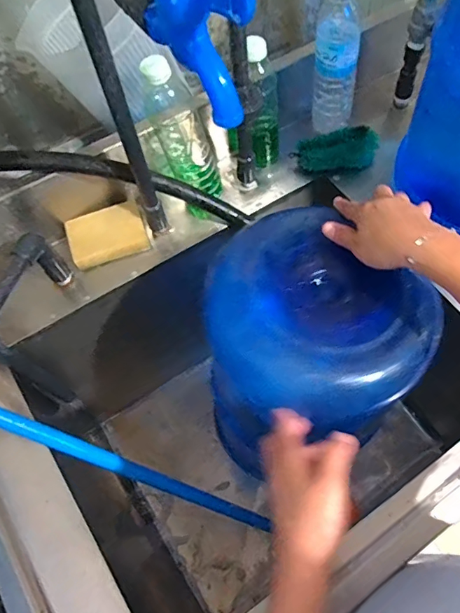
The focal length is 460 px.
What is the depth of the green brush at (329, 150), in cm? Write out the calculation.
Edge pixels: (290, 155), (379, 145)
Physical size across the view: about 13.6 cm
Size in the image = sqrt((379 - 290)^2 + (155 - 145)^2) = 90 px
Depth = focal length * physical size / size in the image = 460 * 13.6 / 90 = 69.5 cm
